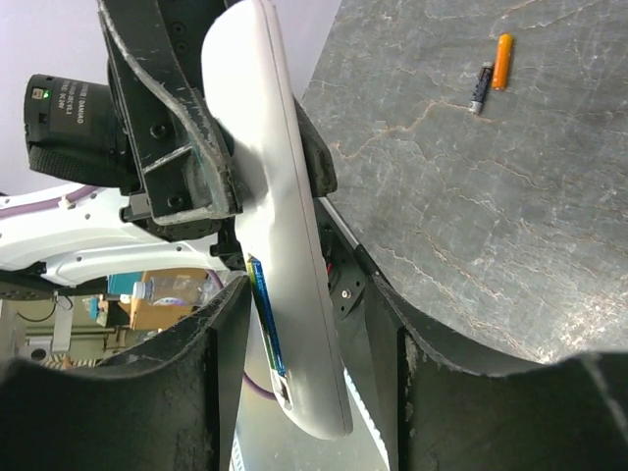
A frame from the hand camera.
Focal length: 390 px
[request] What is the separation between the fingertips and the orange-red battery located at (504,44)? Answer in inches.
[reply] 11.2 inches
[request] Approach-axis distance from fingertips to the dark battery located at (485,78), please. Answer in inches.
[reply] 8.9 inches
[request] Work out how far left or right the dark battery located at (485,78) is from the claw. Answer in inches.
[reply] right: 6.0 inches
